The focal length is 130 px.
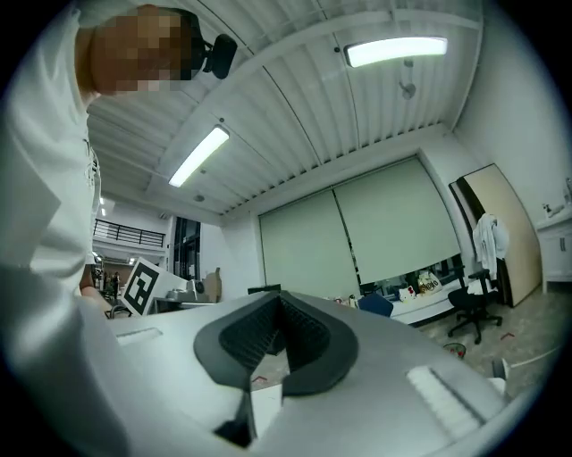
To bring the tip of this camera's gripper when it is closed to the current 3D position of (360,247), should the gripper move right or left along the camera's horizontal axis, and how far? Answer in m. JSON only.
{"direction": "right", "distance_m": 1.371}

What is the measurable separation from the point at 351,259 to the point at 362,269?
25.2cm

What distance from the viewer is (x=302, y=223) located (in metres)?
2.866

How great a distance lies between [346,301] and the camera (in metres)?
1.961

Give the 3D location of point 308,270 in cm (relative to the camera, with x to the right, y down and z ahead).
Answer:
(50.8, 87.3, 256.9)

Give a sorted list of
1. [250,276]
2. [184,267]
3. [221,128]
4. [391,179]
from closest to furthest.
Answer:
[221,128] < [391,179] < [250,276] < [184,267]

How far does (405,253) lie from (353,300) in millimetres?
1152

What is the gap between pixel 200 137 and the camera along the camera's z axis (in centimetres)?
149.9

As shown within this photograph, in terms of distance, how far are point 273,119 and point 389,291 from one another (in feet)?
10.493

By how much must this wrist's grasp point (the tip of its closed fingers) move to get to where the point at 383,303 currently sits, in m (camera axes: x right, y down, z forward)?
(1.122, 0.813, 1.062)

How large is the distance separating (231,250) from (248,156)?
245.4 cm

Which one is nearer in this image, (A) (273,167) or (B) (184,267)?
(A) (273,167)

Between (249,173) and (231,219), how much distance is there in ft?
5.628

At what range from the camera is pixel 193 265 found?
4139mm

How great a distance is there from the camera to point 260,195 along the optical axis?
3.201 meters

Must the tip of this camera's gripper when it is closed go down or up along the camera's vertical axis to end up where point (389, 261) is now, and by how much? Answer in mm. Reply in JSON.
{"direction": "down", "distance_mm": 547}

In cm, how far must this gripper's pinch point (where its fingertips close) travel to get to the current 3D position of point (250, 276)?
318.7

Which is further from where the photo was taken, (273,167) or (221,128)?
(273,167)

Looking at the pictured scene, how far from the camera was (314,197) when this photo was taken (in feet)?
9.372

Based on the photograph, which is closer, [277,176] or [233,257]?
[277,176]

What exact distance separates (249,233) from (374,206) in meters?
2.780

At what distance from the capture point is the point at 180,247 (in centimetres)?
444.6

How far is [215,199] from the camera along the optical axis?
3069 millimetres

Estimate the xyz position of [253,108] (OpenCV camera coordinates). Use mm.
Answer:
(-360, -1433, 1321)

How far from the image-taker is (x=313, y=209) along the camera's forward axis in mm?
2811

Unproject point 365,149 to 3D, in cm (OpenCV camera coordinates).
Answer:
(156.8, -144.8, 212.4)

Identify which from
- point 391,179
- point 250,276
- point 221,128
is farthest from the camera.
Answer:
point 250,276
